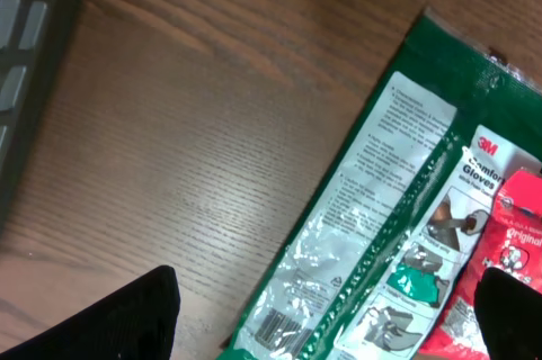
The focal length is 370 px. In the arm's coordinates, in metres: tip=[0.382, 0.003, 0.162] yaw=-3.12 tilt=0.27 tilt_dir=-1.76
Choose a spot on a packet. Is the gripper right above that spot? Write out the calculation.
Packet: pixel (414, 180)
Going straight down, the gripper lands at: (309, 159)
Error right in the image ≈ 0.073 m
Error up in the image ≈ -0.013 m
Image right, in the arm's axes = (cos(yaw), sin(yaw)) = (cos(-3.12), sin(-3.12)) = (-1.000, -0.022)
Image up, in the arm's axes = (-sin(yaw), cos(yaw)) = (0.022, -1.000)
Move = error right × image right + error up × image up = 0.073 × (-1.000, -0.022) + (-0.013) × (0.022, -1.000) = (-0.073, 0.011) m
Goal = tip + move = (0.382, 0.003) + (-0.073, 0.011) = (0.309, 0.014) m
Distance to move = √((-0.073)² + 0.011²) = 0.074 m
Lined up (within 0.02 m)? 0.074 ≥ 0.02, so no
